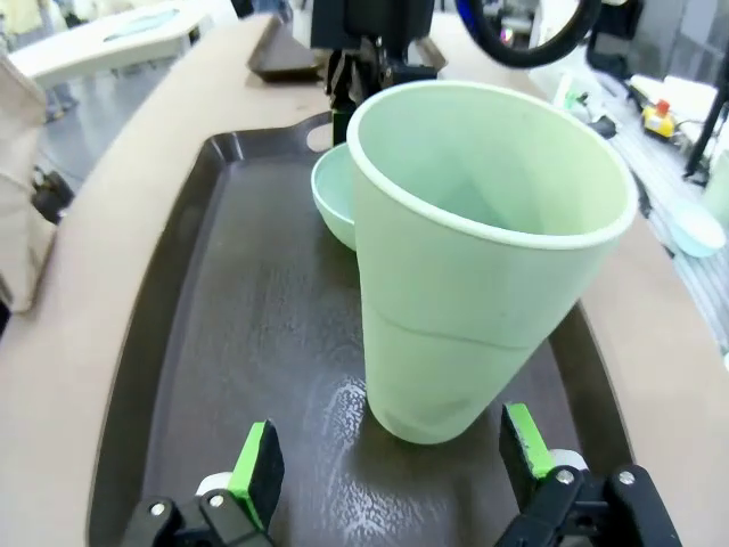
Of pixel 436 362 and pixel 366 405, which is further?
pixel 366 405

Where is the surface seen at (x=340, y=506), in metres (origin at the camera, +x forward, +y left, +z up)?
(0.188, 0.012, -0.115)

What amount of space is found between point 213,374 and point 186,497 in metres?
0.077

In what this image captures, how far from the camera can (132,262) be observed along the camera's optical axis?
0.298 metres

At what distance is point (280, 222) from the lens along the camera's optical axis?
0.324m

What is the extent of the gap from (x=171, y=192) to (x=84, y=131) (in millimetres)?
2904

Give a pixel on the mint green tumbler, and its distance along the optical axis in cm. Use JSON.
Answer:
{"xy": [478, 263], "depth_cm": 8.9}

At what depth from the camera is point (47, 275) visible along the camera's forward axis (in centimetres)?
28.7

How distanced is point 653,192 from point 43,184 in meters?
2.262

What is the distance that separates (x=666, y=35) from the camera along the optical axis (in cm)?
240.3

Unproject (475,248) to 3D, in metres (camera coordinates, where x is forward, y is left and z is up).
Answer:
(0.086, -0.024, 0.007)

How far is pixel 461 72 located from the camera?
578 mm

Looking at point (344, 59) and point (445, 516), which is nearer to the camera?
point (445, 516)

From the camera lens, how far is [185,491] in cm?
18.7

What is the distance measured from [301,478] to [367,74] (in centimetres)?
24.6

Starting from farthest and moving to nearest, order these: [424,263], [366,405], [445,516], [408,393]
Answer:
[366,405], [445,516], [408,393], [424,263]

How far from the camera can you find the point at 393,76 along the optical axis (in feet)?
0.709

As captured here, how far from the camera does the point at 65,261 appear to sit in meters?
0.297
